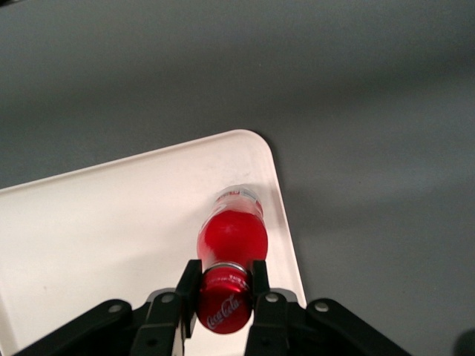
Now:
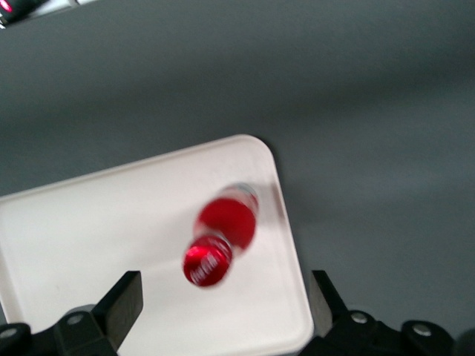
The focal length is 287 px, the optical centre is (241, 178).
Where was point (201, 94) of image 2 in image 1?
[196, 86]
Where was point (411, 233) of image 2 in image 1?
[416, 234]
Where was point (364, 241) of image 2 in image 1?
[367, 242]
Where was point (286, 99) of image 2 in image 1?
[286, 91]
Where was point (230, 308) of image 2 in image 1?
hidden
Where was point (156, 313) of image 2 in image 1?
hidden
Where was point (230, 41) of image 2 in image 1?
[227, 29]
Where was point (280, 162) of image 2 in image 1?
[279, 158]
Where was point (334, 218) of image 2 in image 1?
[335, 218]
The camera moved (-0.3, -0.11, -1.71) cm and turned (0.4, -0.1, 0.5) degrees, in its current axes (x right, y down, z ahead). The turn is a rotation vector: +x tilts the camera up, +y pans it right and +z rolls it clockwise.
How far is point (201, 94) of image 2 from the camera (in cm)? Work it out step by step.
In image 1: (196, 86)
Lens distortion: small
Corrected for the turn = (196, 86) rotated by (-0.4, 0.1, -0.5) degrees = (196, 89)
Shift in x = 196 − 201 = -5 px, too small to triangulate
Depth by eye ≈ 32.7 cm
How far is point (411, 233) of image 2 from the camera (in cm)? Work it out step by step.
In image 1: (416, 234)
Lens distortion: small
Corrected for the turn = (416, 234) rotated by (-0.4, 0.1, -0.5) degrees = (417, 235)
Shift in x = 417 − 411 = 6 px, too small to triangulate
Depth by eye ≈ 33.3 cm
